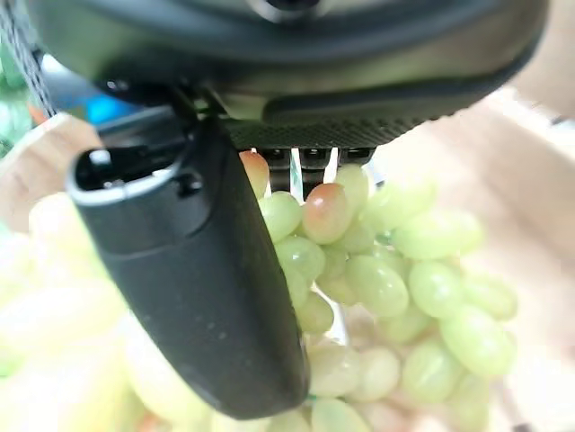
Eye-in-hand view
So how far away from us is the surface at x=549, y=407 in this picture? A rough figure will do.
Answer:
4 in
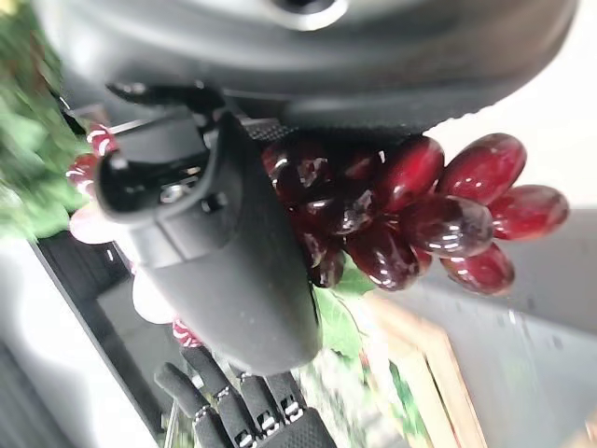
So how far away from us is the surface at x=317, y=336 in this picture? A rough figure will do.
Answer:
4 in
